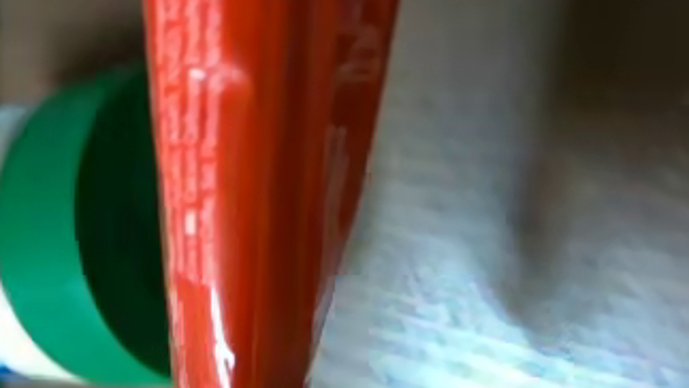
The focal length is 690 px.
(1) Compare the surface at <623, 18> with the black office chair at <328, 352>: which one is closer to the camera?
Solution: not in the image
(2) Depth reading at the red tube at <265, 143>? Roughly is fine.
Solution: about 0.07 metres
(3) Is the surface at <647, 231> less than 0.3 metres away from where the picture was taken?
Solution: yes
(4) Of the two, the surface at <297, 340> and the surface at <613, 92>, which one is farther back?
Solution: the surface at <613, 92>
